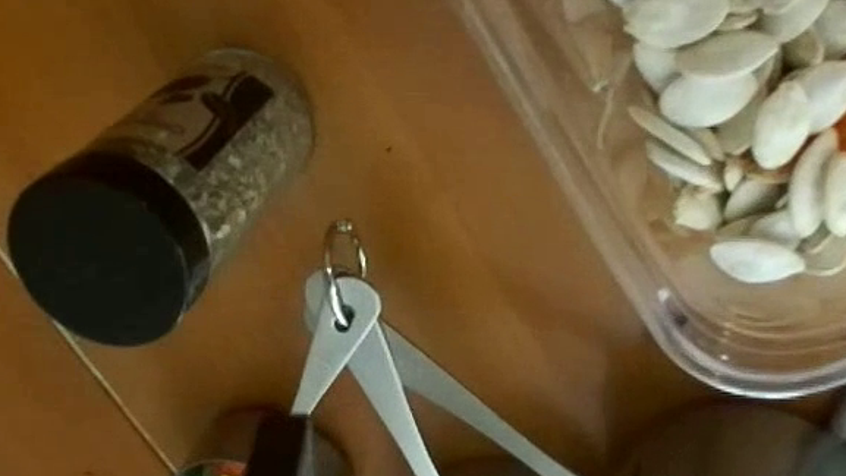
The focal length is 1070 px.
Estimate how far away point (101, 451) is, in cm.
39.6
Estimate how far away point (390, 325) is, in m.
0.34
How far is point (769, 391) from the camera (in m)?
0.24
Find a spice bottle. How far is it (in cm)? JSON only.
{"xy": [131, 223], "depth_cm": 23.4}
